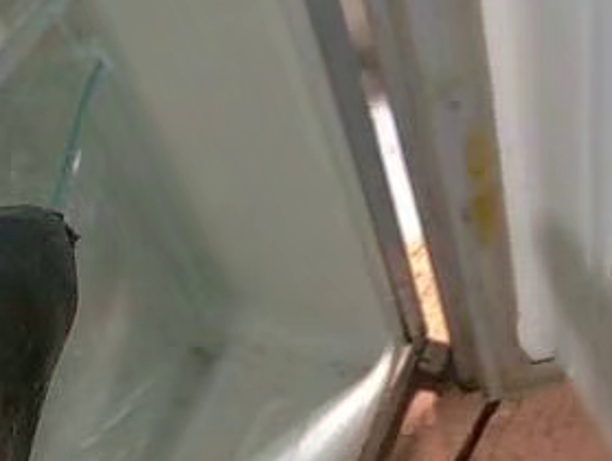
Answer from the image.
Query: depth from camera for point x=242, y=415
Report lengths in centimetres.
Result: Close to 42.6 cm.
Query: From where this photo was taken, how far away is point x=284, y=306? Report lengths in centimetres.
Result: Roughly 42.9 cm from the viewpoint.
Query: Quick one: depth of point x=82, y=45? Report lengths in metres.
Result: It's about 0.313 m away.
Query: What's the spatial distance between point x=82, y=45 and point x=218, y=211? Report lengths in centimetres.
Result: The distance is about 10.2 cm.
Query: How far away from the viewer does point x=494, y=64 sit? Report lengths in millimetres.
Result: The depth is 264 mm.
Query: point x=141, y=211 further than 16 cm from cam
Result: yes
